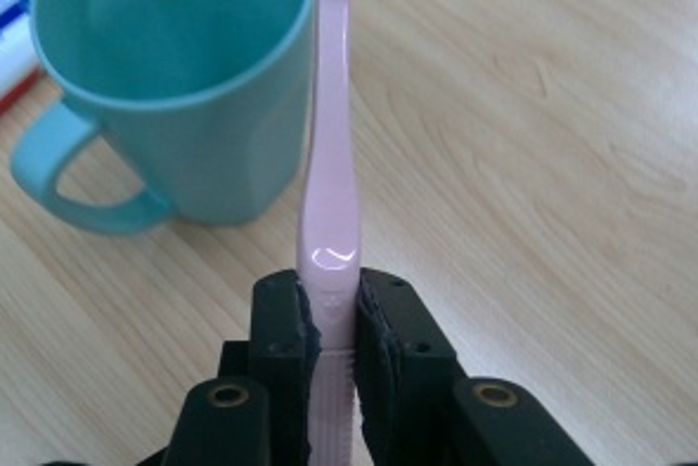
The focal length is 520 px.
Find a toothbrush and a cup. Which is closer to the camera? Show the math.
Toothbrush: at (330, 206), depth ~ 10.2 cm
Cup: at (181, 74), depth ~ 22.8 cm
Compare the depths: 10.2 < 22.8
Closer: toothbrush
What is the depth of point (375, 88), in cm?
25.4
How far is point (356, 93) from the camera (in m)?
0.254
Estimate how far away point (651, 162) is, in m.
0.232
